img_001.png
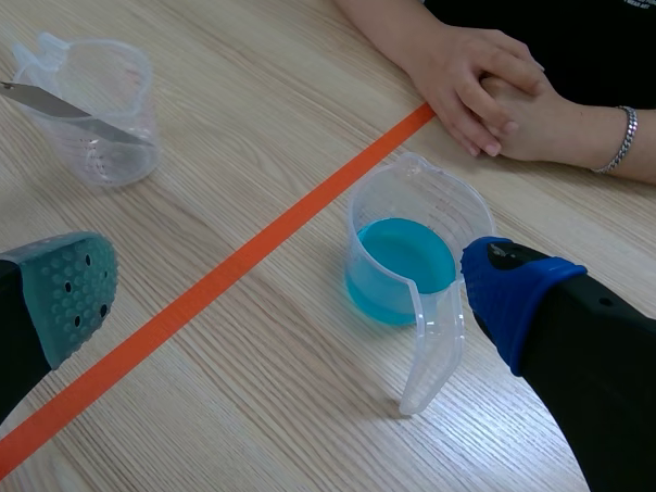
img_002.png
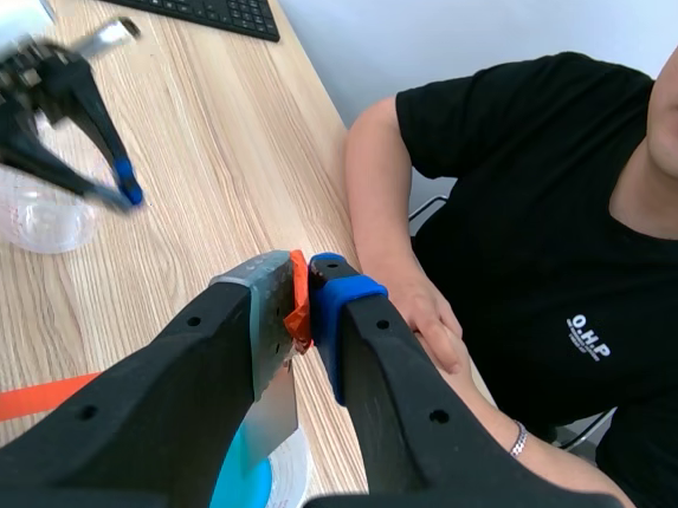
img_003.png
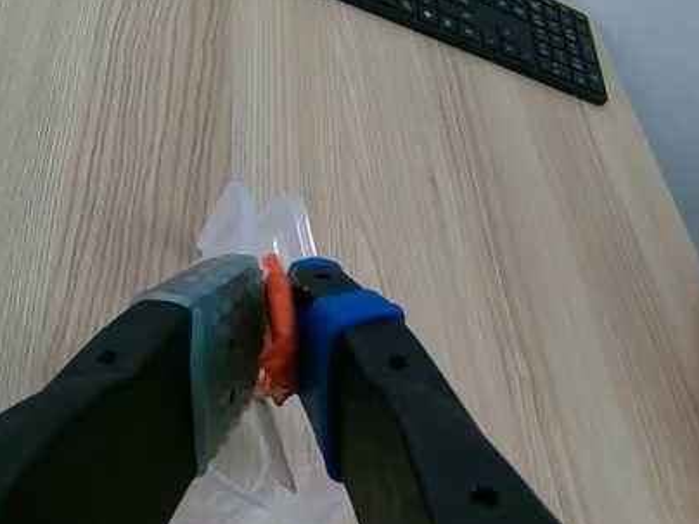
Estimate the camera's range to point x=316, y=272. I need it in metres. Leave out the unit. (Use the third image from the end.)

0.333

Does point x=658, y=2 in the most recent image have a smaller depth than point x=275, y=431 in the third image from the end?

nope

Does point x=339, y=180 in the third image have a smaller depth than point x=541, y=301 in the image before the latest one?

yep

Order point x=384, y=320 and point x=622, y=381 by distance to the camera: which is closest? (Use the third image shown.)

point x=384, y=320

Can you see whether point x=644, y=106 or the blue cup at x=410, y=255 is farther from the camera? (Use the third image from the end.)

point x=644, y=106

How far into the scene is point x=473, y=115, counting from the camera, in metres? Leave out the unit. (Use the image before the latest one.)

0.575

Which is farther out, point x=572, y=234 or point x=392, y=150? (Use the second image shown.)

point x=392, y=150

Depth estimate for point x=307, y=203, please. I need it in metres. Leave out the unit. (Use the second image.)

0.571

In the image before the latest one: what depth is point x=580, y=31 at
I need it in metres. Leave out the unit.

0.717

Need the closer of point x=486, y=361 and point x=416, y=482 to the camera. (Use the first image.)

point x=416, y=482

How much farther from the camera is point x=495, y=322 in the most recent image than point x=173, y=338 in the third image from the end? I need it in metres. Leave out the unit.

0.105

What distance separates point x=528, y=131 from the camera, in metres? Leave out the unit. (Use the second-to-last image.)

0.546

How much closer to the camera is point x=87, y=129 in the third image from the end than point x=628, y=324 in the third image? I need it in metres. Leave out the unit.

0.165

